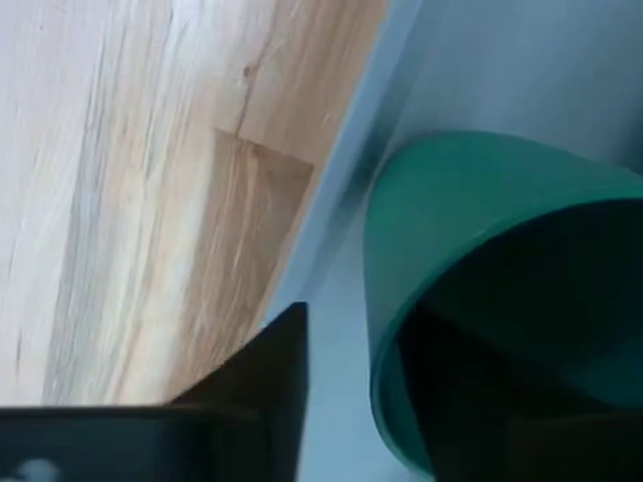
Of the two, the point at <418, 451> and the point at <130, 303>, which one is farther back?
point at <130, 303>

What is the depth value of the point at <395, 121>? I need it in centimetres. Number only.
16.8

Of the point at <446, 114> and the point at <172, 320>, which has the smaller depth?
point at <446, 114>

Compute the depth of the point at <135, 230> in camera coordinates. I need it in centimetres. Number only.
19.0

